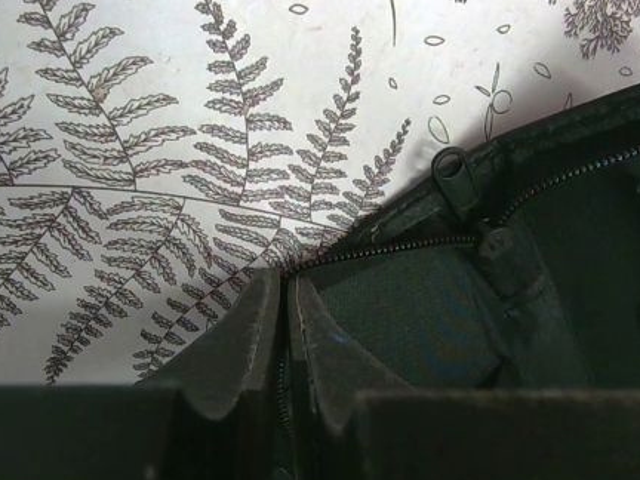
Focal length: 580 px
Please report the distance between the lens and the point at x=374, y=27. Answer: approximately 134 millimeters
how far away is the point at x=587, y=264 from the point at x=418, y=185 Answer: approximately 55 millimeters
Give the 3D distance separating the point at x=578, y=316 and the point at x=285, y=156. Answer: approximately 106 millimeters
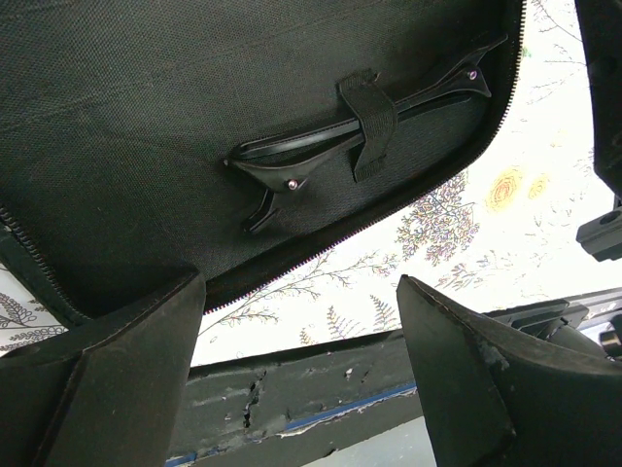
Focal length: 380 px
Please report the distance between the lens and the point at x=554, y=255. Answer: approximately 352 millimeters
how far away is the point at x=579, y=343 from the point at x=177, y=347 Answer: approximately 461 millimeters
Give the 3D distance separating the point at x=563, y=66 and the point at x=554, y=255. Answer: approximately 200 millimeters
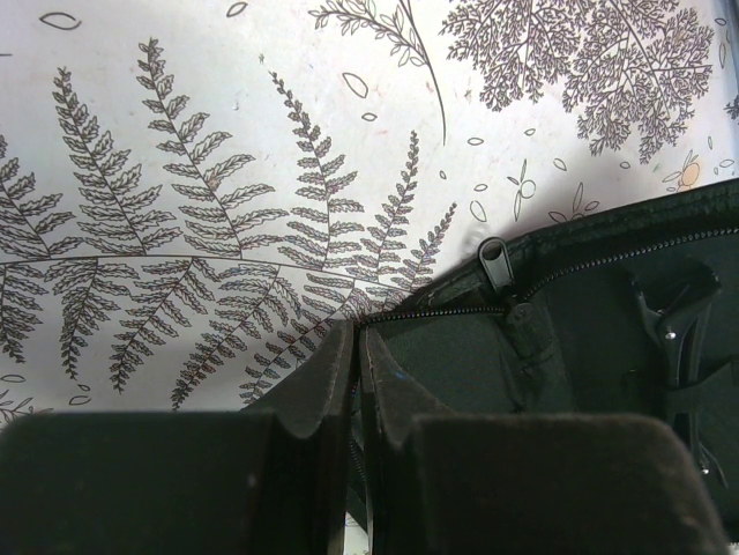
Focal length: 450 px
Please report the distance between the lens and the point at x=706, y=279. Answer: approximately 149 millimeters
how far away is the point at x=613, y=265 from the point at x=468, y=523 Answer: approximately 147 millimeters
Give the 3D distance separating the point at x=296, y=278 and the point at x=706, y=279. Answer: approximately 135 millimeters
